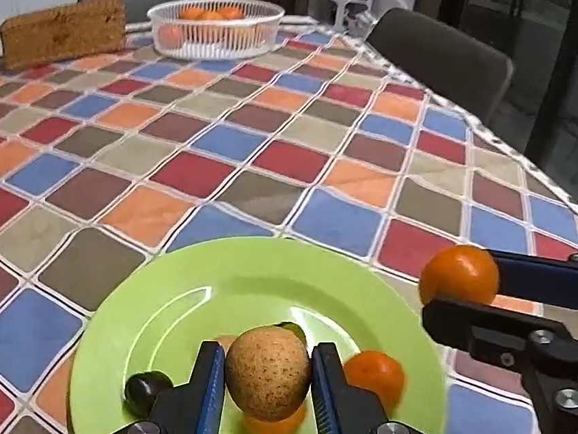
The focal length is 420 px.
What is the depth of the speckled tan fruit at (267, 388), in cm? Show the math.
True span ≈ 2.7 cm
Opposite edges: (267, 327), (267, 421)
Span in pixels = 421 − 327 = 94 px
Depth = focal length × true span ÷ span in pixels = 420 × 2.7 ÷ 94 = 12.1 cm
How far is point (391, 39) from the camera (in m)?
0.750
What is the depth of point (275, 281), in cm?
29.2
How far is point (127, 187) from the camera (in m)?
0.385
